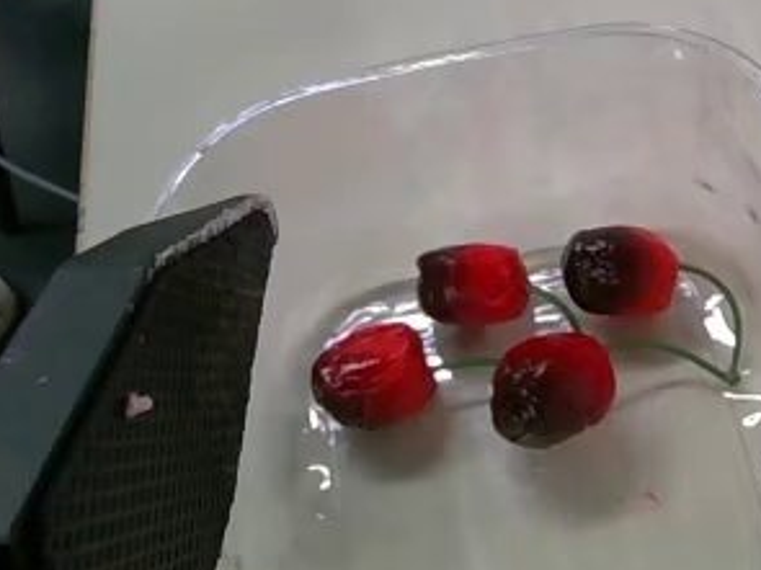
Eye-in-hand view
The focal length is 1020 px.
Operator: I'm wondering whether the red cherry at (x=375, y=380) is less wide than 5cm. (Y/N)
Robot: Y.
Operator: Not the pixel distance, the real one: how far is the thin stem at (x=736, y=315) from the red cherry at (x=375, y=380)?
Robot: 10.0cm.
